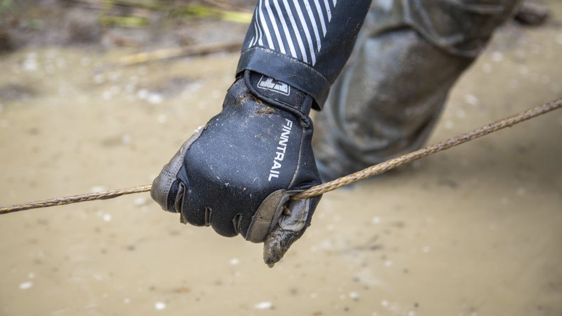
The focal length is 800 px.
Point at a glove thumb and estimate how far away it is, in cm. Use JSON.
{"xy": [287, 230], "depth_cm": 61.3}
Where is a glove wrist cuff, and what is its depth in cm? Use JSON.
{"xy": [280, 95], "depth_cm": 62.8}
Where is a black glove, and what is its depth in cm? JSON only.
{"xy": [247, 168], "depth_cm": 60.1}
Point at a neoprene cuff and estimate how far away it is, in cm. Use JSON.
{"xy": [286, 72], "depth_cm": 62.5}
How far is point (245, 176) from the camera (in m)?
0.60
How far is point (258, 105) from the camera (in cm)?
62.7
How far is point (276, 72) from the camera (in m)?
0.62
